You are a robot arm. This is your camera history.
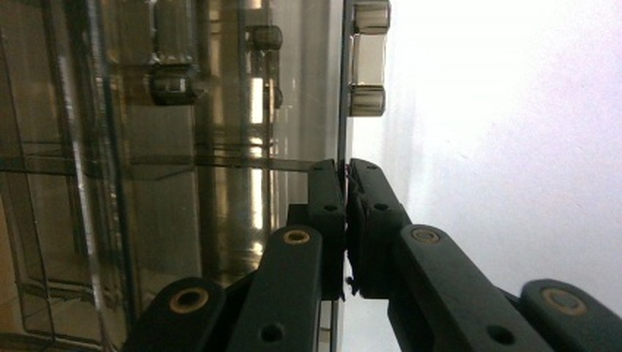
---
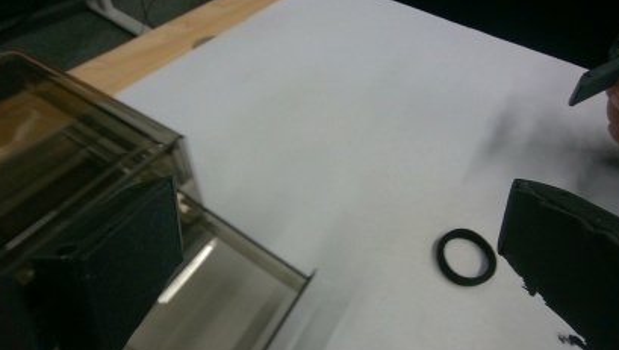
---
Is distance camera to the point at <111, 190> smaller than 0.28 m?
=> yes
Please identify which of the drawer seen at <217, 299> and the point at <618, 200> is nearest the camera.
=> the drawer seen at <217, 299>
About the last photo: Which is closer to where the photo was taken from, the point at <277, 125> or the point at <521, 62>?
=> the point at <277, 125>
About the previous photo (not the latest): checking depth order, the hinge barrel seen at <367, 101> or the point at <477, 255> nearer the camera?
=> the hinge barrel seen at <367, 101>
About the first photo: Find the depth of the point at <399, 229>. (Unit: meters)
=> 0.076 m
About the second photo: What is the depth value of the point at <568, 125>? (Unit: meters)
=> 0.360 m
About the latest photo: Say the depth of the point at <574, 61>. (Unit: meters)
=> 0.505 m
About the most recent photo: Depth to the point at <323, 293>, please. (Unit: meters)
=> 0.224 m
